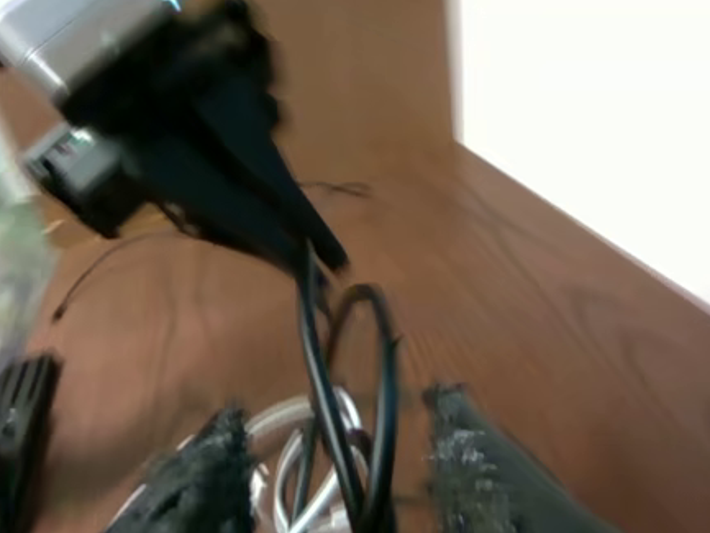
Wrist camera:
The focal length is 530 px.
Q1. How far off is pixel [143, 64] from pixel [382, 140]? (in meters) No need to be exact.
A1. The distance is about 0.90 m.

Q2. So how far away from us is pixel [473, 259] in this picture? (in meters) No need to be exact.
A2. Estimated at 0.74 m.

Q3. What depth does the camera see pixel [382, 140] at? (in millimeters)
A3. Depth: 1046 mm.

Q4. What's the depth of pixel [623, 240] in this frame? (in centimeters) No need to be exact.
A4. Maybe 70 cm.

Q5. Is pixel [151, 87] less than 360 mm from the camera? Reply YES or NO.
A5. YES.

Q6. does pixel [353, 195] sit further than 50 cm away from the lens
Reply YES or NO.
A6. YES.

